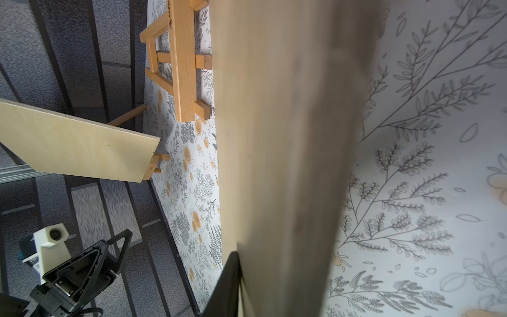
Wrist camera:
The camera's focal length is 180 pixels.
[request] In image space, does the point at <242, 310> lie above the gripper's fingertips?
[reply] no
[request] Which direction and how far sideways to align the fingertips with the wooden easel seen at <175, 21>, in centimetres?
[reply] left by 12.2 cm
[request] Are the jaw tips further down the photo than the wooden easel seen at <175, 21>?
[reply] yes
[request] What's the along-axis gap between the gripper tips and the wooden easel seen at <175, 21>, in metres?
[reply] about 0.255 m
